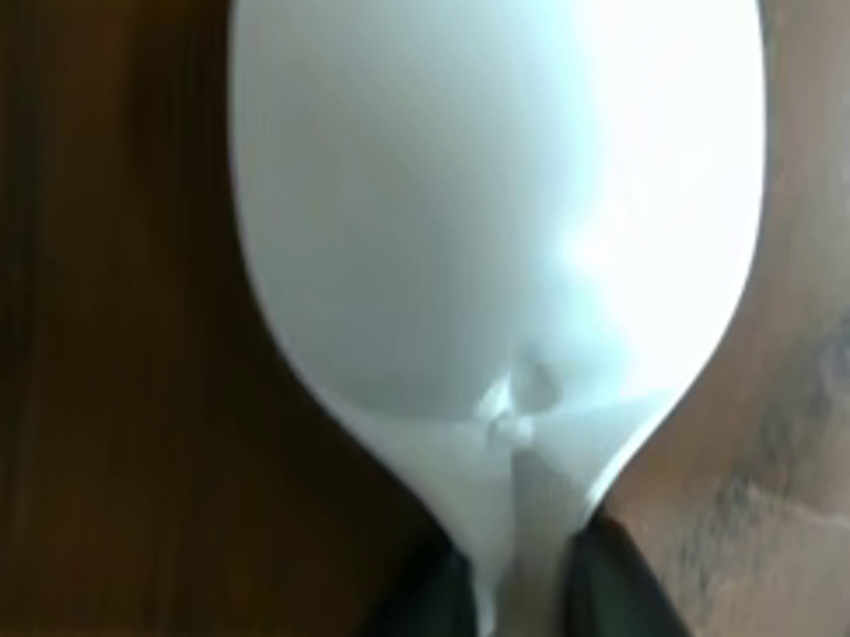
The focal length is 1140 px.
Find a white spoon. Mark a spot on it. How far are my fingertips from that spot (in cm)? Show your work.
Where the fingertips would meet: pixel (494, 618), depth ≈ 9.5 cm
White spoon: pixel (494, 89), depth ≈ 7.8 cm
Ahead = object depth - fingertip depth = 7.8 - 9.5 = -1.7 cm
Right of the fingertips ≈ 0.0 cm
Down from the fingertips ≈ -4.3 cm
Distance = √(ahead² + right² + down²) = √((-1.7)² + 0.0² + (-4.3)²) = 4.6 cm
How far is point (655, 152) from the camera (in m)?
0.080
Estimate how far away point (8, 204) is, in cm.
8.5
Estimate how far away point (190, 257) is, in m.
0.086
